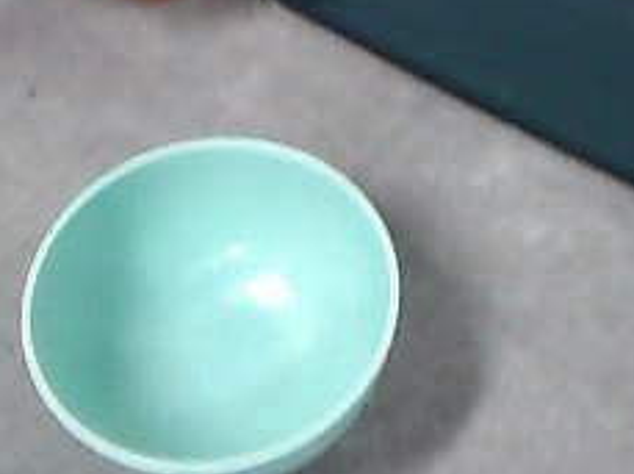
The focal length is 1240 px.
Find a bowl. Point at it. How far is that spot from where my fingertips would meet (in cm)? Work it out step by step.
Where the fingertips would meet: pixel (201, 393), depth ≈ 12.3 cm
Bowl: pixel (209, 306), depth ≈ 44.2 cm
Ahead = object depth - fingertip depth = 44.2 - 12.3 = 31.9 cm
Right of the fingertips ≈ 0.5 cm
Down from the fingertips ≈ 4.6 cm
Total distance = √(ahead² + right² + down²) = √(31.9² + 0.5² + 4.6²) = 32.2 cm
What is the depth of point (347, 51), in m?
0.514
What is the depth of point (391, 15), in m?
0.517
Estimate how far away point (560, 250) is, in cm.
44.0
